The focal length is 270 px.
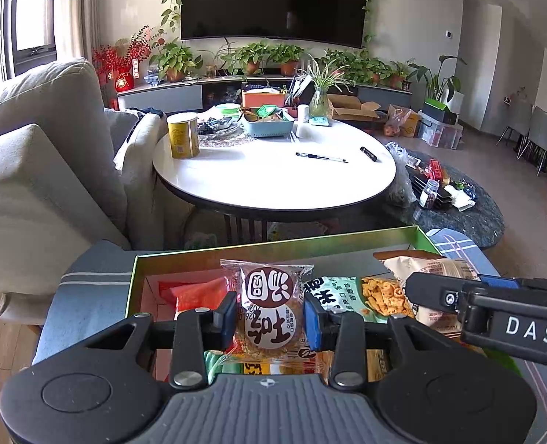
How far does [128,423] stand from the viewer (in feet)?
0.126

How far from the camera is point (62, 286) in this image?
9.72 inches

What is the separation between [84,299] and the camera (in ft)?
0.784

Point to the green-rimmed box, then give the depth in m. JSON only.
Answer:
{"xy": [267, 246], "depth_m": 0.231}

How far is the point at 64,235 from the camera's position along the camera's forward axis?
1.017ft

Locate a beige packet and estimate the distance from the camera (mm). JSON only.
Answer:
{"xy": [425, 268], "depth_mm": 145}

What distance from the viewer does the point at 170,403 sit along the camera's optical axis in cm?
4.8

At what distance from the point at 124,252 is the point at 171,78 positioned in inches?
78.84

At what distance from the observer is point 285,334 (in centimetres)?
12.4

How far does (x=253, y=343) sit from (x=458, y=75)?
13.508ft

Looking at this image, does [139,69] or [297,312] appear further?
[139,69]

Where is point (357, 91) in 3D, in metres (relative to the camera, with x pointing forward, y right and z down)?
(2.184, 0.748, -1.168)

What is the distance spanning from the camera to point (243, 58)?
1.883m

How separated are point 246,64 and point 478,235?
1947 millimetres

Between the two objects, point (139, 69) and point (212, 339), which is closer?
point (212, 339)

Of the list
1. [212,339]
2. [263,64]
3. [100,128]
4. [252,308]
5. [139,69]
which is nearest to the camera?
[212,339]

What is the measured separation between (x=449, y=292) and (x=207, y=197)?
0.531 meters

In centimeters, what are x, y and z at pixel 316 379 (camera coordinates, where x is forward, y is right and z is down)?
(5.9, 1.1, 3.9)

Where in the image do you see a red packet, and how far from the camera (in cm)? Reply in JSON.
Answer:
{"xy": [197, 295], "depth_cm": 19.4}

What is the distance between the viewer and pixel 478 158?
2278mm

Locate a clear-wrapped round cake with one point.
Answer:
(267,312)
